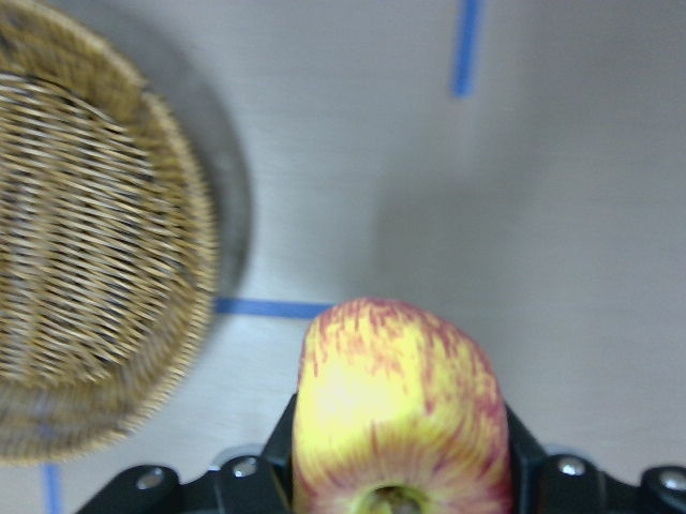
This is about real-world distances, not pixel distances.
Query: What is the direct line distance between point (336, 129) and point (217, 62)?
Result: 0.07m
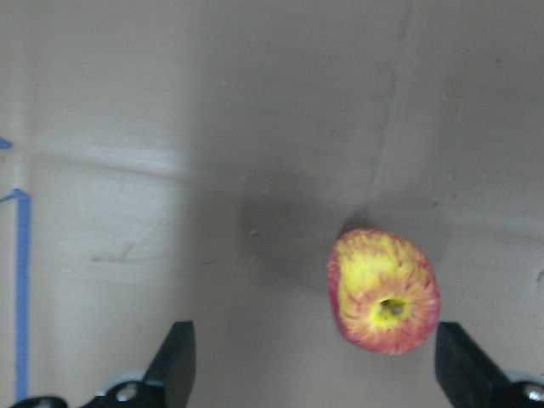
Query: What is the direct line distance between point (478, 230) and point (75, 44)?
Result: 0.31m
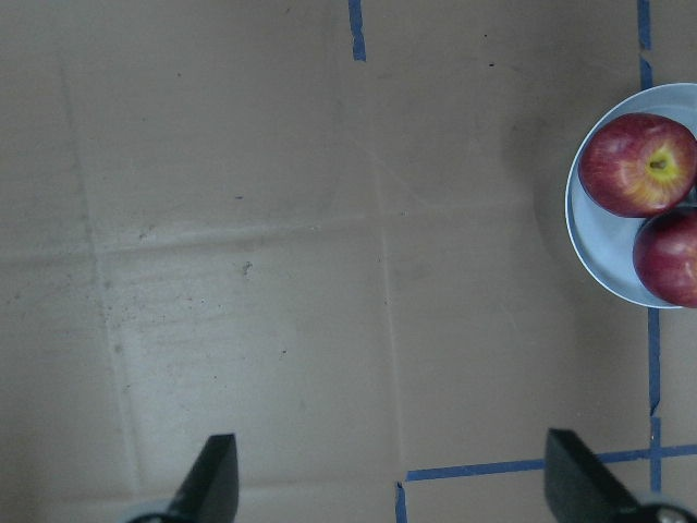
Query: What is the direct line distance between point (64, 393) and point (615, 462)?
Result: 0.51m
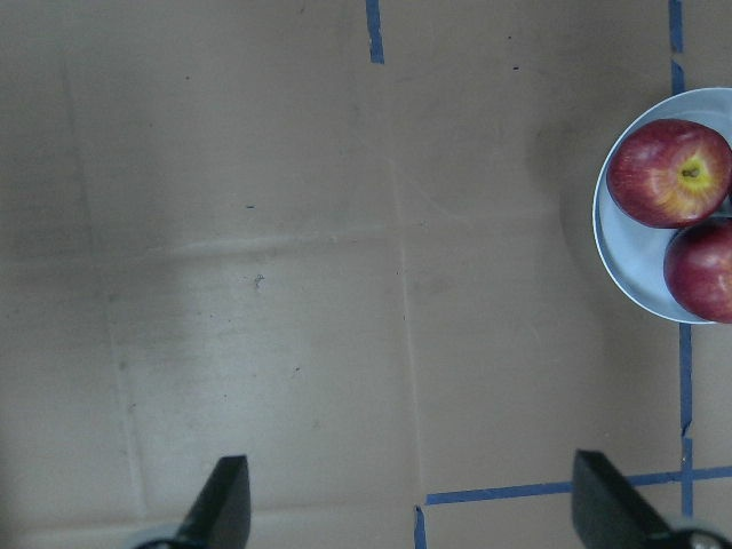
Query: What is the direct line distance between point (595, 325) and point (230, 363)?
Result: 0.31m
